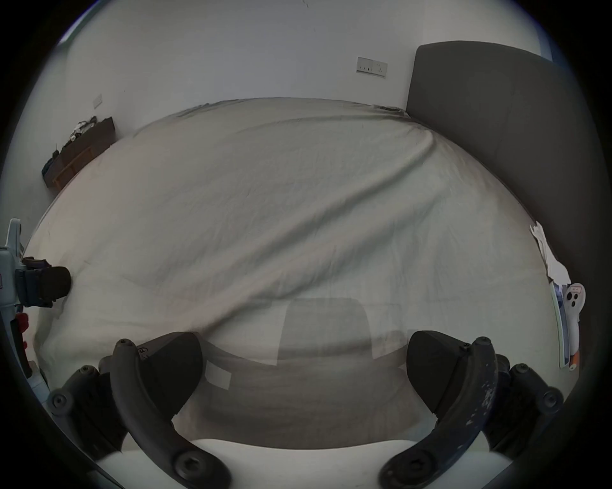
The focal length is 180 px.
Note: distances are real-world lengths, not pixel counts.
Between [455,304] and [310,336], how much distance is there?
10.9 cm

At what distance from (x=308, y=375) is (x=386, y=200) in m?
0.162

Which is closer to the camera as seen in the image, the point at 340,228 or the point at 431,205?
the point at 340,228

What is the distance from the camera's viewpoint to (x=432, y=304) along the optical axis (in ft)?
0.329

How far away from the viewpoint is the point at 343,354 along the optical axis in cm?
7.1

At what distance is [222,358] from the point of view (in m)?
0.067

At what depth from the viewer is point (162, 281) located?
101mm

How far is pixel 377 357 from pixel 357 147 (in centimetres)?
28.6

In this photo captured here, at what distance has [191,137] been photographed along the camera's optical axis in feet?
1.041

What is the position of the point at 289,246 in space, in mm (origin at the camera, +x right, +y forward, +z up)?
(-11, 127, -1)

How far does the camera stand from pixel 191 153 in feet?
0.805

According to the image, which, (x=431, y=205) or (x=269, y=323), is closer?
(x=269, y=323)

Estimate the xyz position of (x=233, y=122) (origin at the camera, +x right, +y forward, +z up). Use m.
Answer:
(-0.188, 0.374, 0.318)

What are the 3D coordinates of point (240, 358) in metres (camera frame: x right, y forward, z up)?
(-0.030, 0.068, -0.051)

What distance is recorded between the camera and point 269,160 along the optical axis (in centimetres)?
21.2

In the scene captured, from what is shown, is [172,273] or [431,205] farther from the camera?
[431,205]

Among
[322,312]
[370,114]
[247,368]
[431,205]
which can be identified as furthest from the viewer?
[370,114]

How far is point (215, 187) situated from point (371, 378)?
207 mm

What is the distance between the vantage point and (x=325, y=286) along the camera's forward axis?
11.0cm

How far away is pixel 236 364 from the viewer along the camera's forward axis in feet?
0.216

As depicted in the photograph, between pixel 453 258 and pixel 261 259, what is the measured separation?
0.523ft

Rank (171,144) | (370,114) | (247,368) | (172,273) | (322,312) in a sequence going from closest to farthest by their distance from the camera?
(247,368), (322,312), (172,273), (171,144), (370,114)

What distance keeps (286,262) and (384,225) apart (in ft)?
0.285
